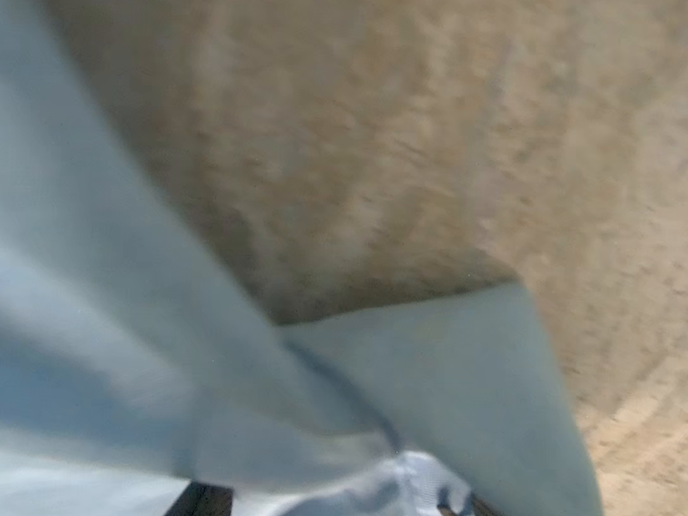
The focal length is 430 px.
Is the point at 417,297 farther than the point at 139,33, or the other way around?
the point at 417,297

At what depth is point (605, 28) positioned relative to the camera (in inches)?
2.41

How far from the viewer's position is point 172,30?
0.061 meters

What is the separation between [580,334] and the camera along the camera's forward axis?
0.085 metres

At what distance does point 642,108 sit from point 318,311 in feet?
0.207

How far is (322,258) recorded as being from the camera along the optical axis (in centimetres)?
7.7

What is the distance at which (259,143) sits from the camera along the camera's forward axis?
0.224ft

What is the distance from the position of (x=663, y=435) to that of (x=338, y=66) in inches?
4.11

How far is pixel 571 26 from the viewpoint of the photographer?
61 millimetres

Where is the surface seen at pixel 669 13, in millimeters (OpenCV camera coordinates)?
(48, -34, 60)

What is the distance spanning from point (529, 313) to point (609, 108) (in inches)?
1.42

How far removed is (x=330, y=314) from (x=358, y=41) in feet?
0.149

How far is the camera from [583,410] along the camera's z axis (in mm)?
94

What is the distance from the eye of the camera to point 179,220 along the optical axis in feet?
0.241

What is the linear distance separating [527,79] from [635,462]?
9.0cm

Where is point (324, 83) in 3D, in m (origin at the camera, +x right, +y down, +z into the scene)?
(-0.003, -0.025, 0.064)

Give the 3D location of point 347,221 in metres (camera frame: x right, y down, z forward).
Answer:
(0.001, -0.006, 0.074)

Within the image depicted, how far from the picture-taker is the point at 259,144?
0.068m

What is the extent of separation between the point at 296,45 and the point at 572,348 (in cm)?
7.5
